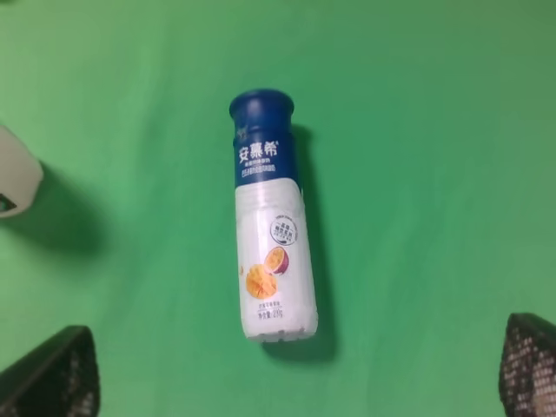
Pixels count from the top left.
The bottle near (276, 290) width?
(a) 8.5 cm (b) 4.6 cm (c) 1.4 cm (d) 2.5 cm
(b) 4.6 cm
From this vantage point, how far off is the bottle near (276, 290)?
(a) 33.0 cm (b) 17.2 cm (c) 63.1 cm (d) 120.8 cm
(a) 33.0 cm
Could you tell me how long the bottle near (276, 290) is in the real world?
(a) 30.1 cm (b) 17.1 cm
(b) 17.1 cm
